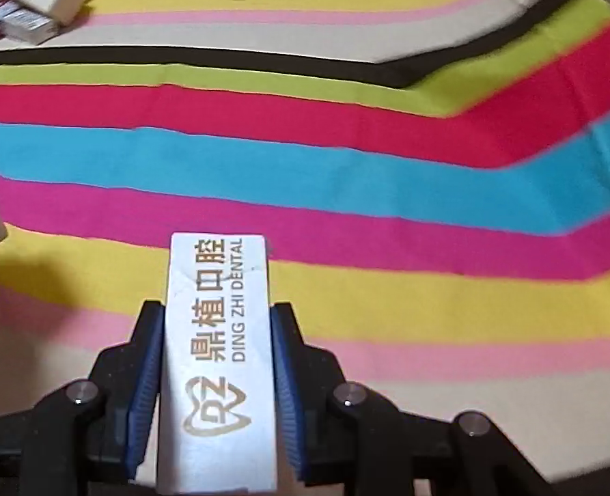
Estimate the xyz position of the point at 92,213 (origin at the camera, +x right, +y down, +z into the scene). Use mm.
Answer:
(-129, -20, 235)

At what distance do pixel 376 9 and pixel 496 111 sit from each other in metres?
0.209

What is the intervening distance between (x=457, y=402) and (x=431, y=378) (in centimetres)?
1.9

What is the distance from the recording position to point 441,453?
74mm

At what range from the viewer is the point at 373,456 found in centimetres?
6.9

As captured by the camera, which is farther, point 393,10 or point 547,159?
point 393,10

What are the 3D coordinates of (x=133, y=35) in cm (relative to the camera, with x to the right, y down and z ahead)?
(-18.3, -23.6, 39.6)

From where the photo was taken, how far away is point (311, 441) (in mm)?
76

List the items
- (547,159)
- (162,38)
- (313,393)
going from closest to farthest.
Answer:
(313,393) < (547,159) < (162,38)

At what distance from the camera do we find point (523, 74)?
0.306 metres

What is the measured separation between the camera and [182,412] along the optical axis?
9.9cm

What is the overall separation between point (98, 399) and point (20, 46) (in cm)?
48.4

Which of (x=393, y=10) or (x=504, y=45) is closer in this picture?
(x=504, y=45)

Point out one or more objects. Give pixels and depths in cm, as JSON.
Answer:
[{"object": "long dental box", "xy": [219, 359], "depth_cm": 10.8}, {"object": "striped tablecloth", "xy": [280, 119], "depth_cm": 32.1}]

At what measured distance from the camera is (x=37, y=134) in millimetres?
273

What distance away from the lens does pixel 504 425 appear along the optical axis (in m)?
0.191

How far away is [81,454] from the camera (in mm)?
66

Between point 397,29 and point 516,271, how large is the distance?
0.305m
